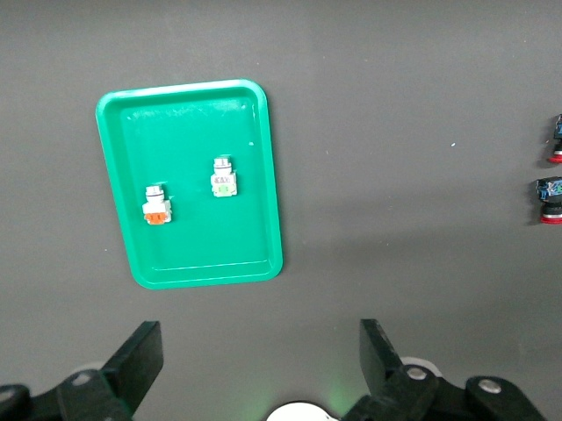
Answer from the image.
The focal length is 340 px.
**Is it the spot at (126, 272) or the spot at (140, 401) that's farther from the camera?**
Farther: the spot at (126, 272)

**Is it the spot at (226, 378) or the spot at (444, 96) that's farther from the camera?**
Farther: the spot at (226, 378)

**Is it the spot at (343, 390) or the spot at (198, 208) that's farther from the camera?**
Farther: the spot at (343, 390)

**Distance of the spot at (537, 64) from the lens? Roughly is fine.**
Depth: 524 mm.

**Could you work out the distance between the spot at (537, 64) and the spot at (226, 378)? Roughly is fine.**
Close to 775 mm.

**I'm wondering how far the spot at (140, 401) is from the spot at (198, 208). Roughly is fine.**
Around 472 mm, point to point.

